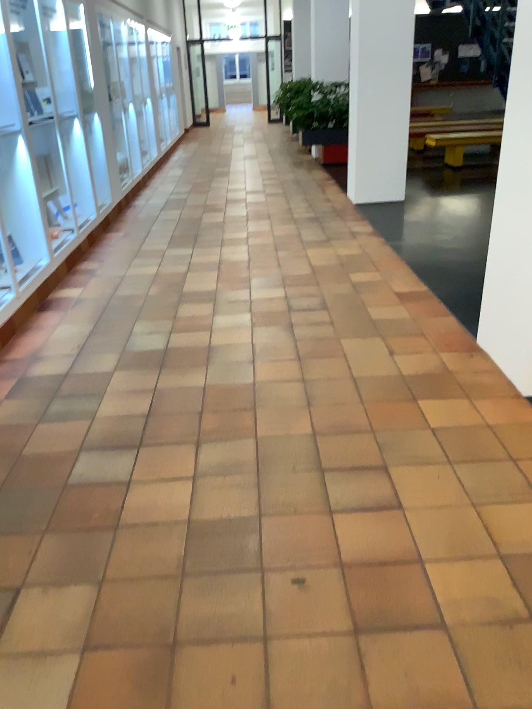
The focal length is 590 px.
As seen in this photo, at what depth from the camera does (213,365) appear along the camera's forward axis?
3201 mm

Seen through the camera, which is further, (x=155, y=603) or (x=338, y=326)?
(x=338, y=326)

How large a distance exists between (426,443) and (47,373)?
2.03m

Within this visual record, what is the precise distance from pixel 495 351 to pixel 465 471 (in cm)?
89

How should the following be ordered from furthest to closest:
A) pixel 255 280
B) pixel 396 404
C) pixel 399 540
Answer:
pixel 255 280
pixel 396 404
pixel 399 540

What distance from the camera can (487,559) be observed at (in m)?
1.86

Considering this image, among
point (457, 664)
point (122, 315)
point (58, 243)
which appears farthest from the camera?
point (58, 243)

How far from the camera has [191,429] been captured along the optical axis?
263 cm

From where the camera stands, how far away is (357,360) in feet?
10.5

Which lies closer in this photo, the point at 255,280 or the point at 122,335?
the point at 122,335

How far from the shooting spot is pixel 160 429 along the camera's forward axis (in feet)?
8.69

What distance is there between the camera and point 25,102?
14.6ft

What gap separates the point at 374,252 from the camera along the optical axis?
4797mm

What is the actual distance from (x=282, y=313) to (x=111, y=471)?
1755mm

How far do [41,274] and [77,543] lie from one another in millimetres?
2623

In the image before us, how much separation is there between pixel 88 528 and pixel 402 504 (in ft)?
3.64

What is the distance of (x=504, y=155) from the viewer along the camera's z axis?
2.75 metres

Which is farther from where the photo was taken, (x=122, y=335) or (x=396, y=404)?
(x=122, y=335)

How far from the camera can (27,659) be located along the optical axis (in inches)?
63.8

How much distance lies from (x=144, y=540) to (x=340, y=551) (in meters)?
0.66

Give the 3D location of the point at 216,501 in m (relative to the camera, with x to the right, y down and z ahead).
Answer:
(-0.18, 0.57, 2.17)

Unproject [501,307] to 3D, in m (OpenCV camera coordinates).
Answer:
(1.14, -0.19, 2.85)

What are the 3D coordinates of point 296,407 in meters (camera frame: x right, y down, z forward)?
(0.15, 0.28, 2.76)
